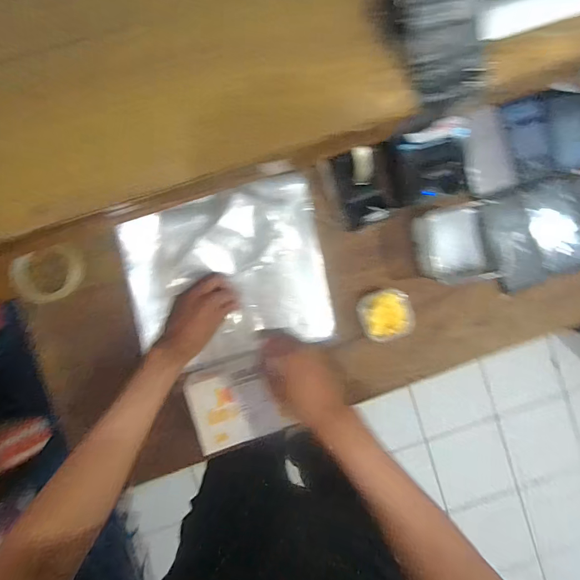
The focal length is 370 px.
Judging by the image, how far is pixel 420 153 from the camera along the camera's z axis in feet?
1.79

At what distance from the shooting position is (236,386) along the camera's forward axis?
1.903ft

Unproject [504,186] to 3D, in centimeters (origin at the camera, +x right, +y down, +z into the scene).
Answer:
(37.2, -18.2, 61.9)

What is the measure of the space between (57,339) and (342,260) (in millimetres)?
496

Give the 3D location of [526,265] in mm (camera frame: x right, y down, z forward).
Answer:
(423, -48, 651)

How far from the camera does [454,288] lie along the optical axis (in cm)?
62.7

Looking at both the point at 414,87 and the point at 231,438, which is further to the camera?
the point at 231,438

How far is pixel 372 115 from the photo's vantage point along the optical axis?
8.64 inches

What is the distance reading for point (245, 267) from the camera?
575 mm

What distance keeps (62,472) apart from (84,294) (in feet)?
0.94

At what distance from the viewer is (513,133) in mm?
613

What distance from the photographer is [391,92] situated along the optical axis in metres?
0.21

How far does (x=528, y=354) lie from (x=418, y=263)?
0.862 ft

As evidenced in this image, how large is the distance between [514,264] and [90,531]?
72.2cm

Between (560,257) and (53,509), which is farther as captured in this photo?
(560,257)

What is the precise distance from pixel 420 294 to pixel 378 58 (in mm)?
481

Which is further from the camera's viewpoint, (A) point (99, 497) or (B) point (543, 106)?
(B) point (543, 106)

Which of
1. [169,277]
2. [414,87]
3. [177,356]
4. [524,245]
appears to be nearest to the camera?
[414,87]

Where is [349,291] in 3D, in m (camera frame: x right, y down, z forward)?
(0.106, -0.002, 0.654)

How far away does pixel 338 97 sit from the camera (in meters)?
0.22

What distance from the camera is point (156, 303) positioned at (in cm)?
58.3

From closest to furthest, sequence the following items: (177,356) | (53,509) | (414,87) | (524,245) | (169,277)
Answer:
1. (414,87)
2. (53,509)
3. (177,356)
4. (169,277)
5. (524,245)

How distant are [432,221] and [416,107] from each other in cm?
40.4
